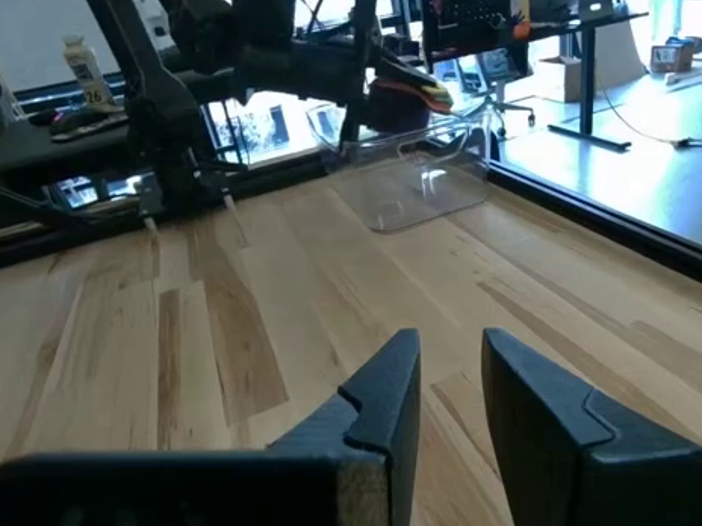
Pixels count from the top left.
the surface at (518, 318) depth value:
37.3 cm
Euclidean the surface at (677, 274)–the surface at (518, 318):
14.1 cm
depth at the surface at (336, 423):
6.5 cm
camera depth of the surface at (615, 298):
36.6 cm
